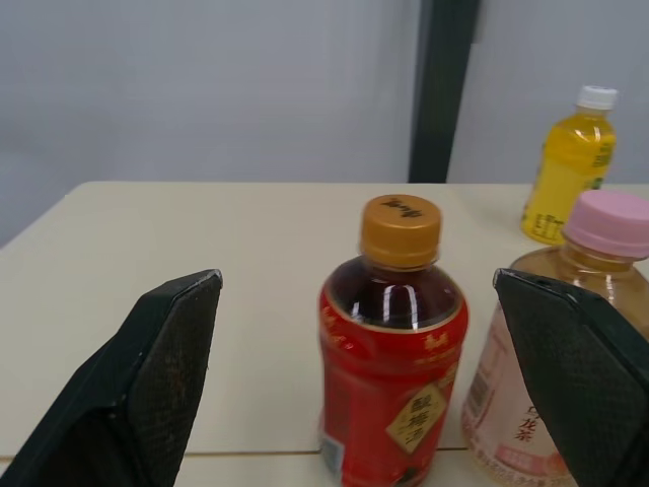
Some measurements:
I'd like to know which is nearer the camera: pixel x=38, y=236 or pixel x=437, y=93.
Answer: pixel x=38, y=236
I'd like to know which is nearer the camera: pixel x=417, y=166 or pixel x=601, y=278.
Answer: pixel x=601, y=278
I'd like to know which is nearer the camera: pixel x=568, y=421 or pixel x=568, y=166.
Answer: pixel x=568, y=421
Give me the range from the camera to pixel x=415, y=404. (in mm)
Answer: 158 millimeters
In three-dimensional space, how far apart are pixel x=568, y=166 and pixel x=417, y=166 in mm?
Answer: 349 millimeters
